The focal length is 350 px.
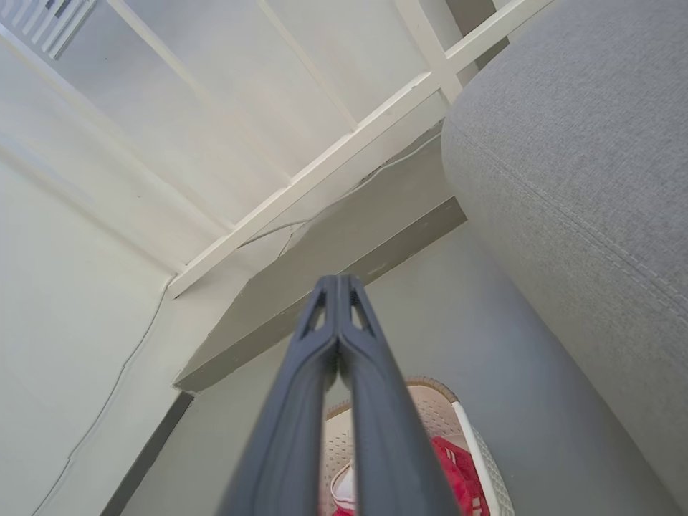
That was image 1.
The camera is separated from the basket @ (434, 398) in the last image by 41.8 centimetres.
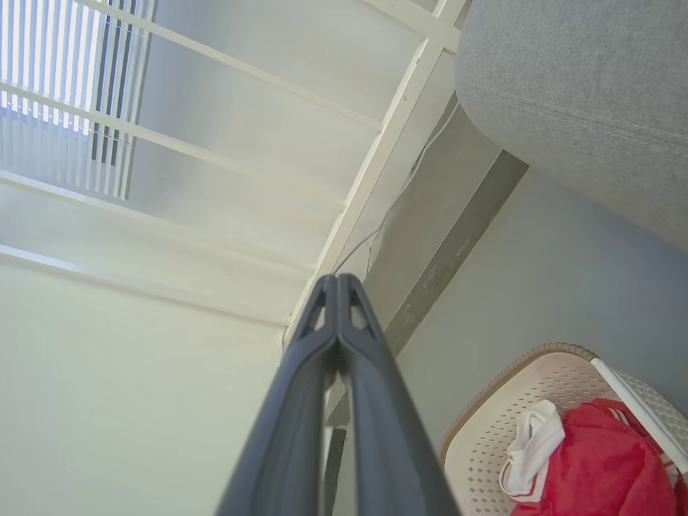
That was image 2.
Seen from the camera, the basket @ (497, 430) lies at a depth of 45.7 centimetres.
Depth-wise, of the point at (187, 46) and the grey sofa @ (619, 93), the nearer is the grey sofa @ (619, 93).
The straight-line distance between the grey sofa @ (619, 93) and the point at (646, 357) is 35.4 centimetres.
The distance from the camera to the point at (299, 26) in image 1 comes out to 77.8 centimetres.
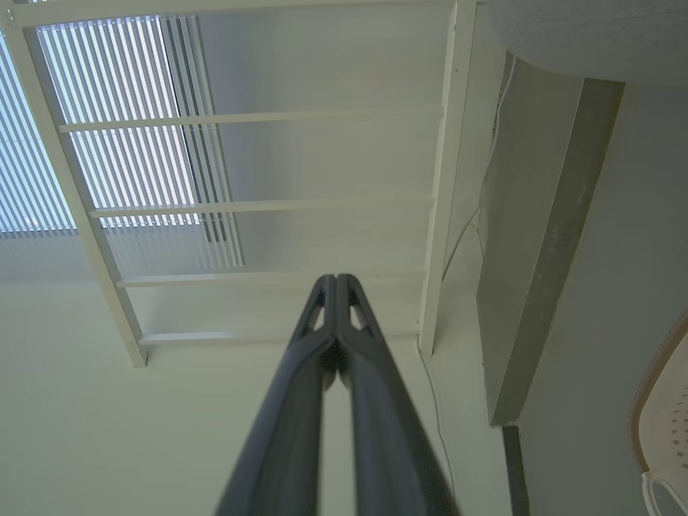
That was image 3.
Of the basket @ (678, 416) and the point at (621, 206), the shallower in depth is the basket @ (678, 416).
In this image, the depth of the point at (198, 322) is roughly 99.6 centimetres.
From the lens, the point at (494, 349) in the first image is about 52.2 centimetres away.
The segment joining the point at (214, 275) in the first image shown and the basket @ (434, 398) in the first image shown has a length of 74.4 centimetres.
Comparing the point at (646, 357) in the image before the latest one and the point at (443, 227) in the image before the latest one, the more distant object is the point at (443, 227) in the image before the latest one.
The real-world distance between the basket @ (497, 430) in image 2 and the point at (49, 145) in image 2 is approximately 101.1 centimetres.
